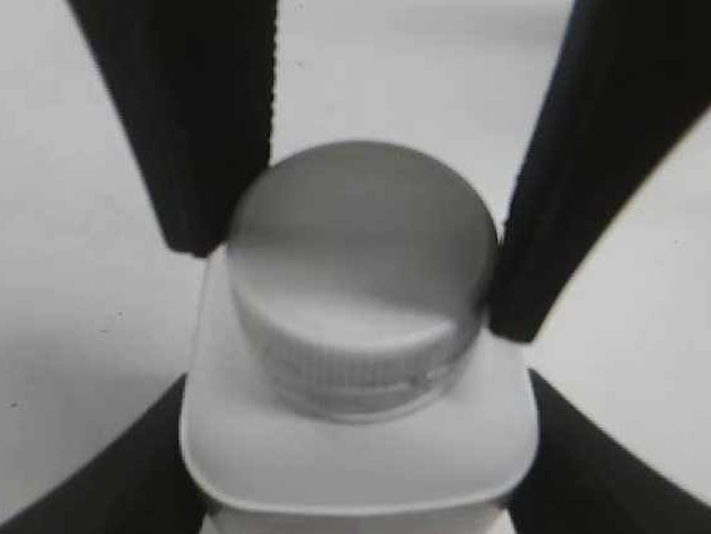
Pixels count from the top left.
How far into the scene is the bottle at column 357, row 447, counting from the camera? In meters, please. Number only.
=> 0.087
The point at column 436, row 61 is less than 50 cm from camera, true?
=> Yep.
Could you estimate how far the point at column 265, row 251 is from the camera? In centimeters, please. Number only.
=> 8.1
